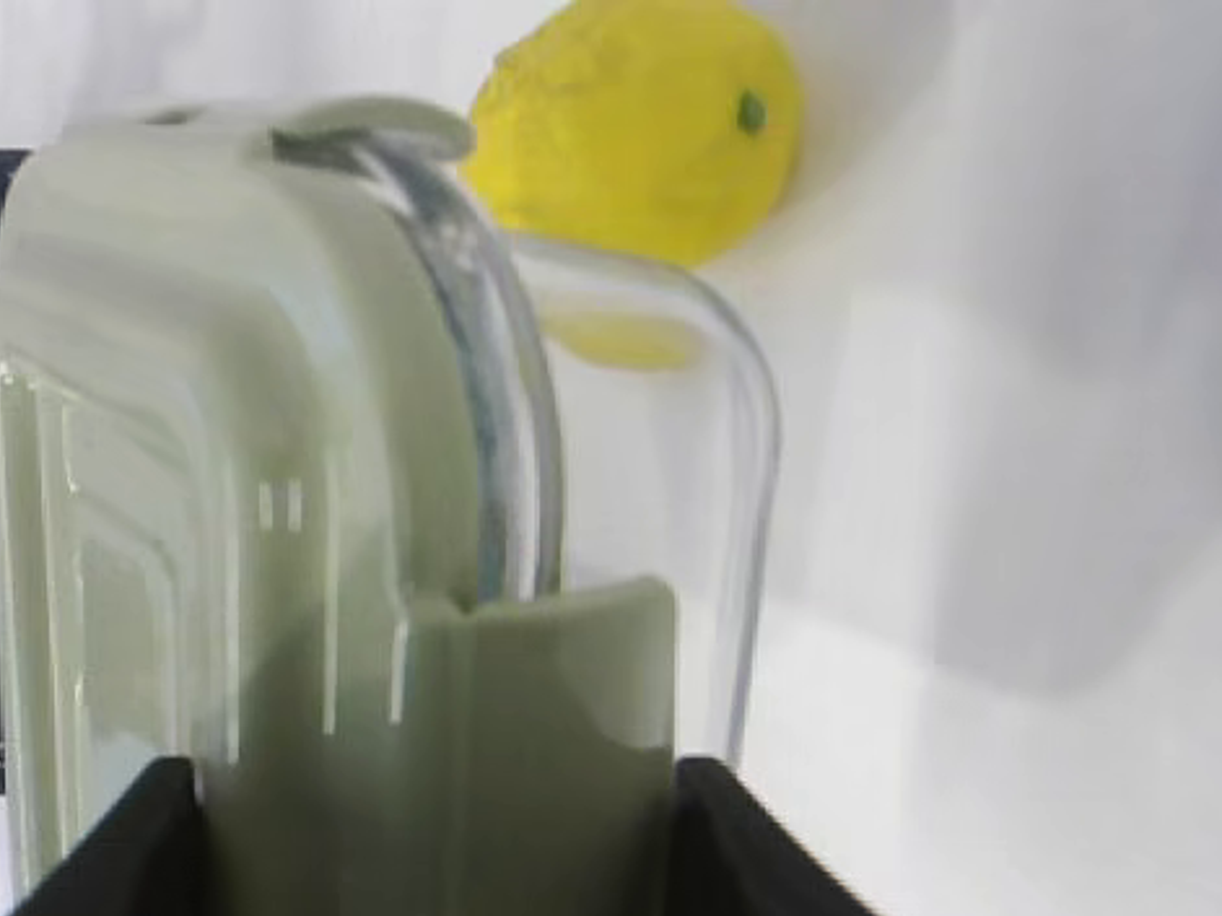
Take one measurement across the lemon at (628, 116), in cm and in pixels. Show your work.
Real span ≈ 5.6 cm
Endpoints: (486, 85), (795, 153)
Span in pixels = √((795 - 486)² + (153 - 85)²) = 316 px
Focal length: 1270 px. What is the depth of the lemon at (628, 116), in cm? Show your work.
Distance from the camera = focal length × real span / span in pixels = 1270 × 5.6 / 316 = 22.5 cm
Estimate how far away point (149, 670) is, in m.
0.13
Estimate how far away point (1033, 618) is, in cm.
19.3
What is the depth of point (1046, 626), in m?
0.19
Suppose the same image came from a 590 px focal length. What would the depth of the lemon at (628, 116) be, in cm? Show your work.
Distance from the camera = focal length × real span / span in pixels = 590 × 5.6 / 316 = 10.5 cm
